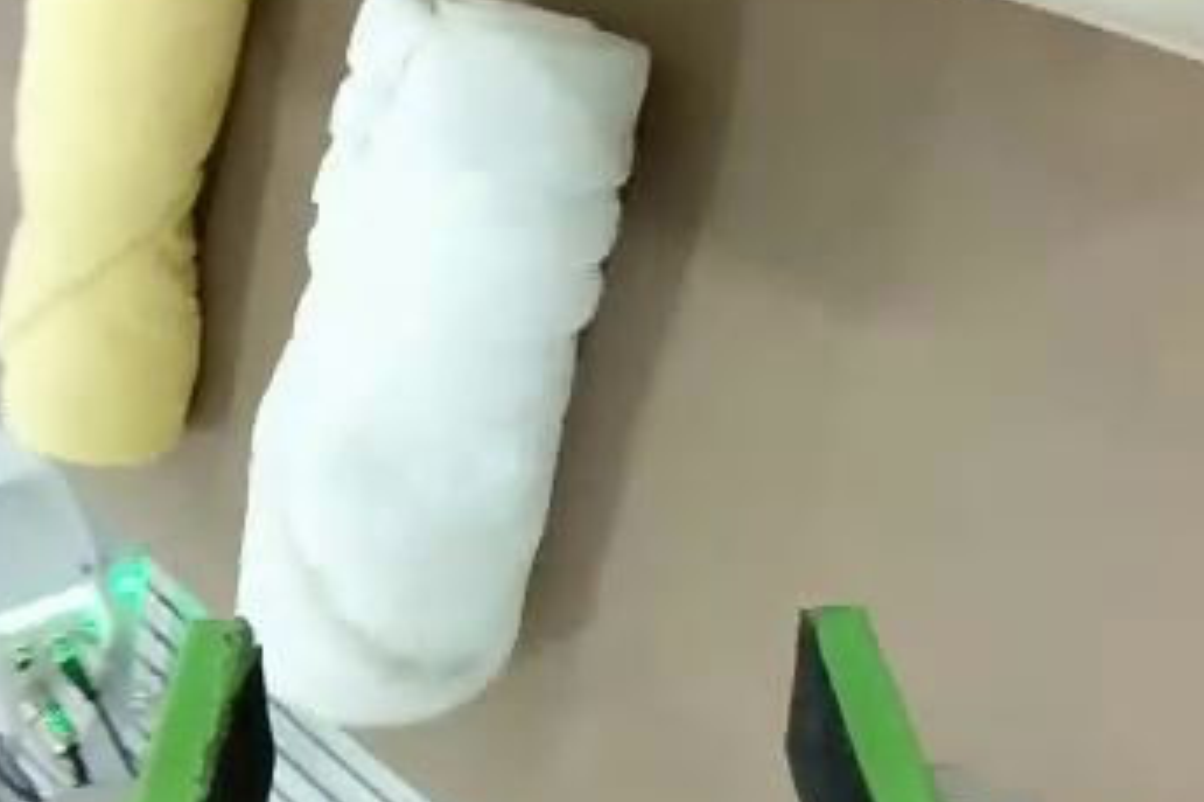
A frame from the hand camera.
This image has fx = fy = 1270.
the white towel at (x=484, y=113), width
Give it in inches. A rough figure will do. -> 3 in
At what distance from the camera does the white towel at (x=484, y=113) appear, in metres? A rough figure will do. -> 0.30 m
